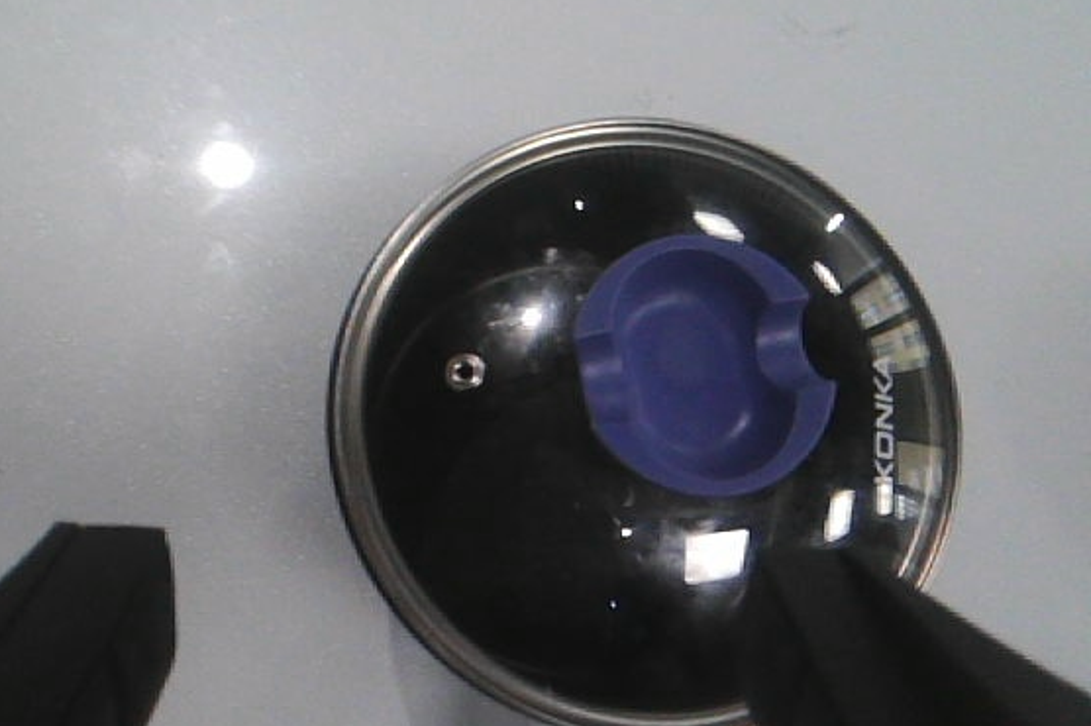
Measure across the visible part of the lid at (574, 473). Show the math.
Actual size ≈ 17.2 cm
Edge pixels: (403, 616), (869, 228)
Apparent size = sqrt((869 - 403)^2 + (616 - 228)^2) = 606 px
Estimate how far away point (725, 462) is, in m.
0.214
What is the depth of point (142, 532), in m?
0.104
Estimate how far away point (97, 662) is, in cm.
8.4
